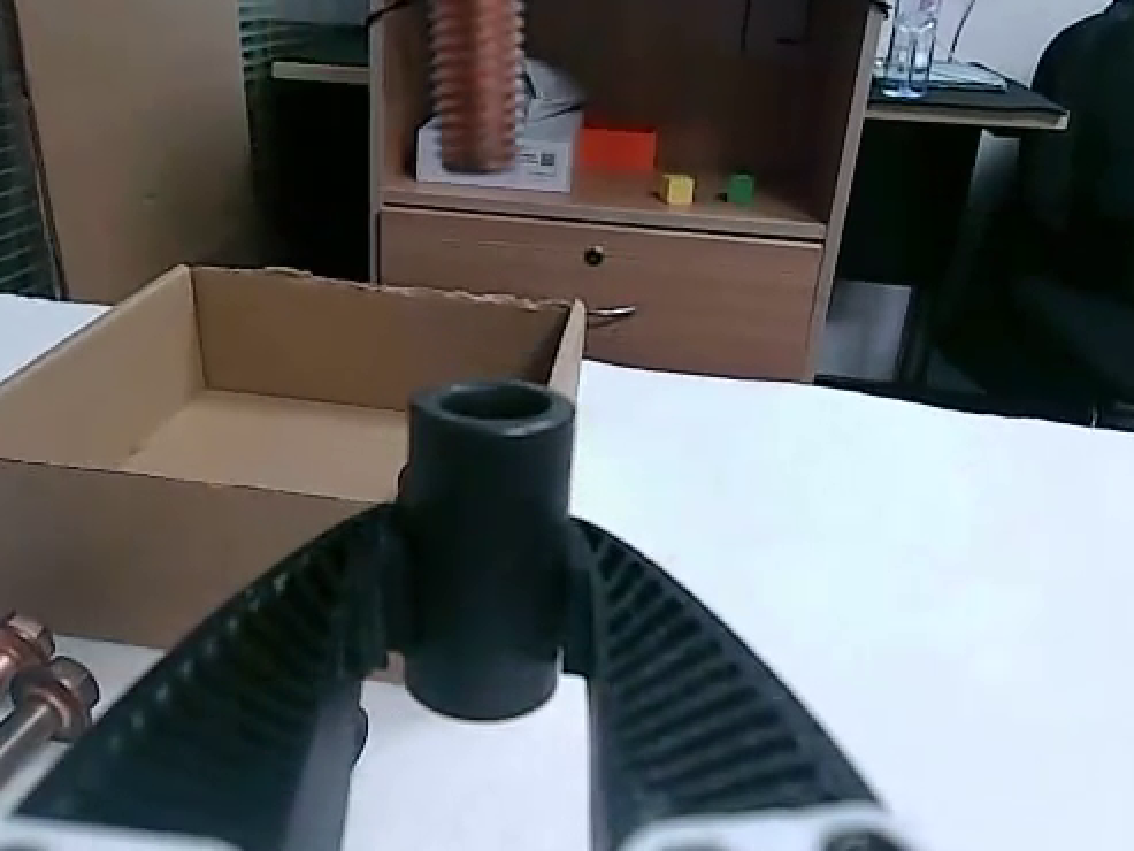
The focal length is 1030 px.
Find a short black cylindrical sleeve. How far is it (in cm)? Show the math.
Pixel: (486, 514)
Opposite edges: (480, 721), (490, 383)
Size in pixels = sqrt((490 - 480)^2 + (721 - 383)^2) = 338 px
Real size: about 4.1 cm
Depth = focal length * real size / size in pixels = 1030 * 4.1 / 338 = 12.5 cm
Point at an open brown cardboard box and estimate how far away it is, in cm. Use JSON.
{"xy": [127, 504], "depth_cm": 25.8}
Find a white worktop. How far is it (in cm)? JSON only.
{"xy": [955, 523], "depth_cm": 35.9}
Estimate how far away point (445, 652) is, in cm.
12.4
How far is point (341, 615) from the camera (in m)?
0.110
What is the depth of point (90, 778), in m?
0.086
